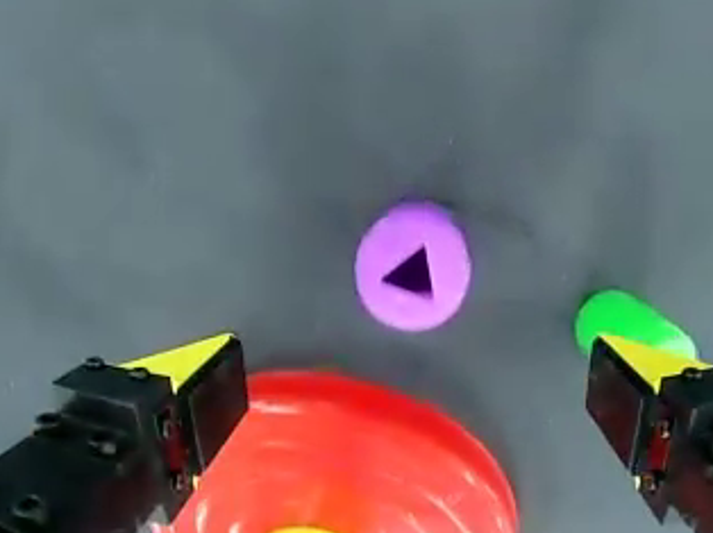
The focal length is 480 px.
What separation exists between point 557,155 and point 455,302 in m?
0.079

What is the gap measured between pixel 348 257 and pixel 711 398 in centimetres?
13.5

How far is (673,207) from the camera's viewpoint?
159 mm

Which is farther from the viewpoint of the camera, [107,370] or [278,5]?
[278,5]

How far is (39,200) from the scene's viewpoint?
199mm

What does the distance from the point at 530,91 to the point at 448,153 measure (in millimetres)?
39

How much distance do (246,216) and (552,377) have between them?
13.5 cm

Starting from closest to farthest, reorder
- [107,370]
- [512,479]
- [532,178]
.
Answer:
1. [107,370]
2. [532,178]
3. [512,479]

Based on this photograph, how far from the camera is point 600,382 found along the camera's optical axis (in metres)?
0.101

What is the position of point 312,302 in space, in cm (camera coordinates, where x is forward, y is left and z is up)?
(18.5, 1.7, -1.4)

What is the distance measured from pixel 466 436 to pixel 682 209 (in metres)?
0.126

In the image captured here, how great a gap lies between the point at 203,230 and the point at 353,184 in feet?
0.210

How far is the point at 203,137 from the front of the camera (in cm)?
18.1

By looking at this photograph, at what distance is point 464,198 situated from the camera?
0.170 metres

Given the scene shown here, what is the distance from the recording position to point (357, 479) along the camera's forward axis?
6.72 inches

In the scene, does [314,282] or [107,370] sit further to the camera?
[314,282]

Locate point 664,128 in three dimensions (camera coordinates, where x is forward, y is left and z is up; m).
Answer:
(0.154, -0.120, 0.051)

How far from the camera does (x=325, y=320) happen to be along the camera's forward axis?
0.609ft

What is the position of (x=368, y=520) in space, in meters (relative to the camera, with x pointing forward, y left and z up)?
(0.173, -0.001, -0.102)

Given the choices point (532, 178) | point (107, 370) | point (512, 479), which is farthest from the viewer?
point (512, 479)

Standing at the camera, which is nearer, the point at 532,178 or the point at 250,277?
the point at 532,178

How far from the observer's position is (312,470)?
0.566 ft

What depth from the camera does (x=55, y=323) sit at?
0.208 m
